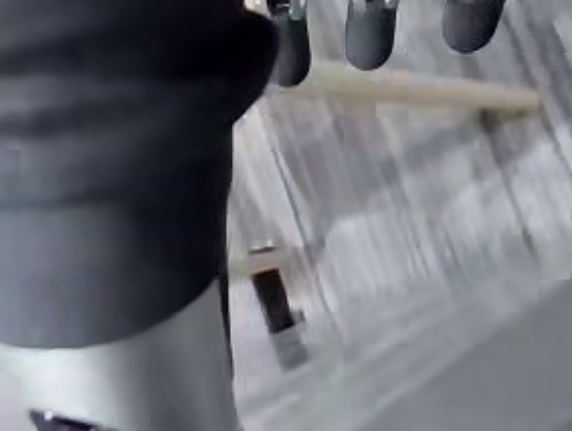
Q1. Depth of pixel (425,118) from the viewer?
Options: 46.3 inches | 16.1 inches | 27.3 inches | 78.5 inches
A1. 27.3 inches

Q2. Give the depth of pixel (69,409) relative to the camera.
Options: 2.8 inches | 5.6 inches | 4.0 inches
A2. 2.8 inches

Q3. Please report the distance between the lens and pixel (358,1).
Options: 14.6 inches | 3.3 inches | 31.0 inches | 6.9 inches
A3. 6.9 inches

Q4. Tell me how far into the scene pixel (134,338) sits, measured from the camera.
Options: 2.6 inches | 5.1 inches
A4. 2.6 inches

